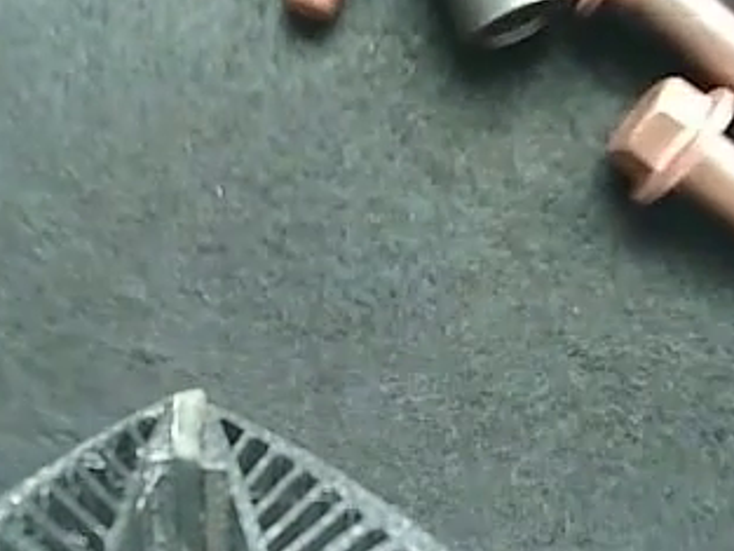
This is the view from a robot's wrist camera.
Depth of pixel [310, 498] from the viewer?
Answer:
I'd estimate 10.8 centimeters.
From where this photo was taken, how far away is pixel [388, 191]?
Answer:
I'd say 16.0 centimeters.
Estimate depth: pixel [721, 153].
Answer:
Around 15.4 centimeters.
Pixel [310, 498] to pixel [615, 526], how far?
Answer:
I'd say 6.7 centimeters.
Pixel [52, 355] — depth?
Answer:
Maybe 15.1 centimeters.
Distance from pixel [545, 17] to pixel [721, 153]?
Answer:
The distance is about 3.2 centimeters.
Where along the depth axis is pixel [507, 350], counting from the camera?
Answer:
Pixel [507, 350] sits about 16.0 centimeters away.
